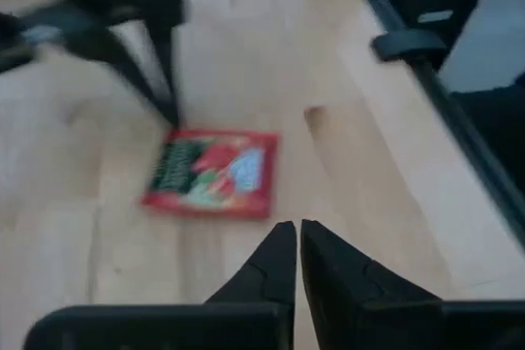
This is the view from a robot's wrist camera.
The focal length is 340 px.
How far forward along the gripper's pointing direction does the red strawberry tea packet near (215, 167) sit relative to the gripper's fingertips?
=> About 105 millimeters.
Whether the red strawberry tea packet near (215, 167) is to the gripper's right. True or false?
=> False.
